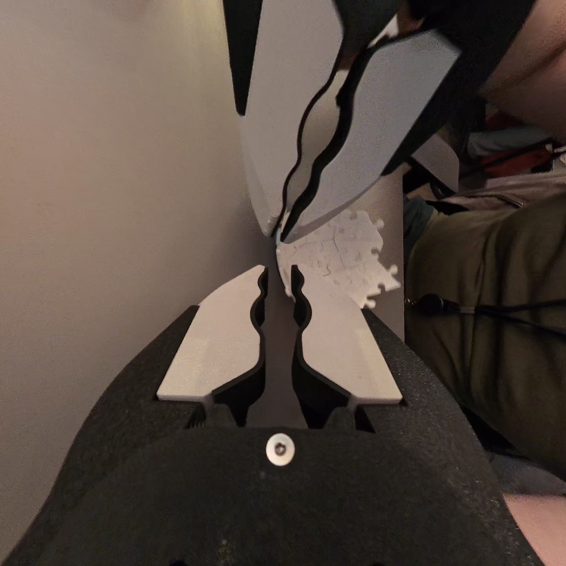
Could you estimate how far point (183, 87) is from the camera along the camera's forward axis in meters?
0.155

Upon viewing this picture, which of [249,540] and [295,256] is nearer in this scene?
[249,540]

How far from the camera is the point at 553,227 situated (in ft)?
0.902

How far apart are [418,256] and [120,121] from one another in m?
0.409

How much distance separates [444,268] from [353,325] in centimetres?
33.8

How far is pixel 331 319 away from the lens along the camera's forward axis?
0.292ft

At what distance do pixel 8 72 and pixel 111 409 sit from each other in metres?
0.173

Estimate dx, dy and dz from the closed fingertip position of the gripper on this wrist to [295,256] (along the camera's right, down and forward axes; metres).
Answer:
(0.010, -0.011, 0.029)

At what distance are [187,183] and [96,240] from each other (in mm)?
62

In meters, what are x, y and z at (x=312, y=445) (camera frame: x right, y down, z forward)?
(0.006, 0.034, 0.050)

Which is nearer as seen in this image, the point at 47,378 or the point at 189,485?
the point at 189,485

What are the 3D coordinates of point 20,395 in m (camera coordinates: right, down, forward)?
(-0.121, 0.052, 0.109)

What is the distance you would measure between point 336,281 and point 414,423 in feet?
0.427

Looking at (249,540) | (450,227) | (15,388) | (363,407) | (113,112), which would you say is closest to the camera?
(249,540)

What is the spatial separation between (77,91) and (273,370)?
200mm

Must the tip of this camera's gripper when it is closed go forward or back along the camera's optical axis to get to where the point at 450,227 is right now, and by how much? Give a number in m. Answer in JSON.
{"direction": "forward", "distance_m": 0.243}

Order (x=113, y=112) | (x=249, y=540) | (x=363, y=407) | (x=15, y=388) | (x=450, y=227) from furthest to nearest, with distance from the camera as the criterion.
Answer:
(x=450, y=227) > (x=113, y=112) > (x=15, y=388) > (x=363, y=407) > (x=249, y=540)

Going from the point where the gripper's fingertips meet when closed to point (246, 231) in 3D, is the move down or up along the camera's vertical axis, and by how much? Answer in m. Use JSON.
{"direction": "up", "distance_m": 0.028}

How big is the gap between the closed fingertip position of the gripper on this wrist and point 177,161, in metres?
0.095

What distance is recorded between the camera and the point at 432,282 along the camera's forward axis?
13.93 inches

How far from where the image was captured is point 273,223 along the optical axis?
0.384ft

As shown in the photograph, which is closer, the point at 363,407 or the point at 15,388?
the point at 363,407

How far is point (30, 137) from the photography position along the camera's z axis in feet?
0.388

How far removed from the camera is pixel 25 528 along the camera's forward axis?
10.6 centimetres

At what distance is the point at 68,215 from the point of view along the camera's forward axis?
0.403ft

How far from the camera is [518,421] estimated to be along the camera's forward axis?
268 mm

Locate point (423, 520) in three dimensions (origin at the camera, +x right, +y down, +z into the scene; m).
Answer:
(0.024, 0.041, 0.041)
